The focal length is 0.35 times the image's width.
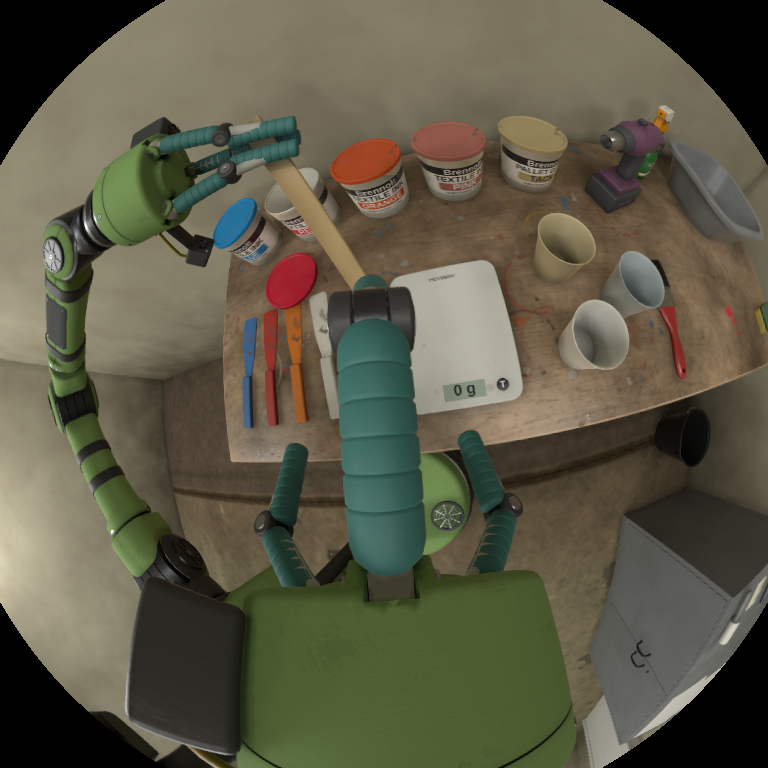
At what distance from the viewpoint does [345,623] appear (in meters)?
0.028

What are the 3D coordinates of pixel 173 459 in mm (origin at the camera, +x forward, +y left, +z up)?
(1859, 1952, -700)

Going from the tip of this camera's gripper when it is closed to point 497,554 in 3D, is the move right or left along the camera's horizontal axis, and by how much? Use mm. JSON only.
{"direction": "right", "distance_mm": 45}

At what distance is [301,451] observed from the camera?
14.1cm

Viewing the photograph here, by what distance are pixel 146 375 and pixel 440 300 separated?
8.447 feet

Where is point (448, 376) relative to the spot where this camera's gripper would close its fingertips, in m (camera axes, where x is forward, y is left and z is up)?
(0.236, -0.093, 0.021)

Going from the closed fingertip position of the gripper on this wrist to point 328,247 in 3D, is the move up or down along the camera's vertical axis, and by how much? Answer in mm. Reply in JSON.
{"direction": "up", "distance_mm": 120}

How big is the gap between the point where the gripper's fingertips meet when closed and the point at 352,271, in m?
0.135

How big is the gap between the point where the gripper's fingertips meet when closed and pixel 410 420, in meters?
0.090

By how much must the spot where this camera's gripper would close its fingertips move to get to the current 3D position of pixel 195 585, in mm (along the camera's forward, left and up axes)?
(67, 229, -236)

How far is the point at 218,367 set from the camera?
1.712m

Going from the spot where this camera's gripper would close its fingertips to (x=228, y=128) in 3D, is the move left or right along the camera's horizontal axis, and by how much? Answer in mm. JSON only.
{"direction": "left", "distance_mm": 98}

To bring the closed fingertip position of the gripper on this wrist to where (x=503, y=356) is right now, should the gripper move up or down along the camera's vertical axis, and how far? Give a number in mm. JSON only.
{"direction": "up", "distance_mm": 49}

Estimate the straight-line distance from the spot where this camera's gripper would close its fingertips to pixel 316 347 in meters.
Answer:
0.350

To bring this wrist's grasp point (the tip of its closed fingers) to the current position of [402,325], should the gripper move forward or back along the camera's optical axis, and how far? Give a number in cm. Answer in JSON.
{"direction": "back", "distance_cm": 8.5}

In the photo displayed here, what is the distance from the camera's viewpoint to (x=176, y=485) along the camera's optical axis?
1.836 meters

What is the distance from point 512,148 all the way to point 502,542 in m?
0.519

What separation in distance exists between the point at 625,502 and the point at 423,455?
3.897 ft

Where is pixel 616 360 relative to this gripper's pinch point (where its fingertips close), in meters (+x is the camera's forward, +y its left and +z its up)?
(0.114, -0.298, 0.041)

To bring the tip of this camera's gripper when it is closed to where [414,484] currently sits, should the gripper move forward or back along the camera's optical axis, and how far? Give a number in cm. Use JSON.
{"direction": "back", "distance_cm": 9.2}
